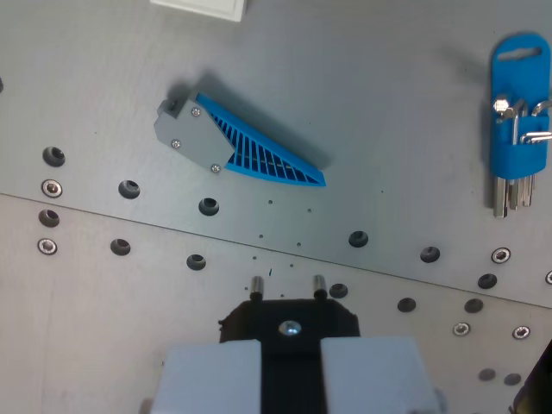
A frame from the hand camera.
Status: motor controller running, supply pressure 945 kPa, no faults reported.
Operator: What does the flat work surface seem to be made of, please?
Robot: Metal
Operator: is the spot at [527, 383] further away than 13 inches from cam
Robot: yep
Operator: The metal plate at pixel [379, 103] is how far from the camera?
Robot: 16.7 inches, roughly.
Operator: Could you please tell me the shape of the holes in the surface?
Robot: Round
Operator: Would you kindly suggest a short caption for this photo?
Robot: Gripper above a workbench with tools
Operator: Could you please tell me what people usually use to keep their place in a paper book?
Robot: A bookmark
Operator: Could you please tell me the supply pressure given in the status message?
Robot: The supply pressure is 945 kPa.
